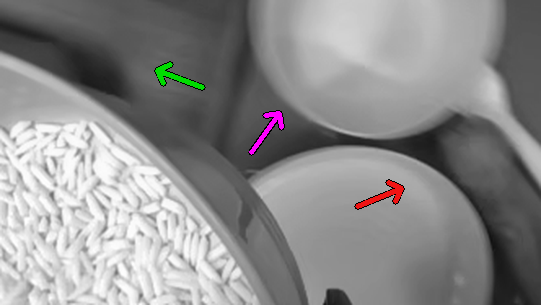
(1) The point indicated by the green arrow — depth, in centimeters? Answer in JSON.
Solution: {"result_cm": 29.3}
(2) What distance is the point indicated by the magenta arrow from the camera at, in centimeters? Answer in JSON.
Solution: {"result_cm": 30.2}
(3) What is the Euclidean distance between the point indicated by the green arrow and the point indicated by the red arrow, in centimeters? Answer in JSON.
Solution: {"result_cm": 15.6}
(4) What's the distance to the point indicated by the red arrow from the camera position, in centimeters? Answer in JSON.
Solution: {"result_cm": 31.1}
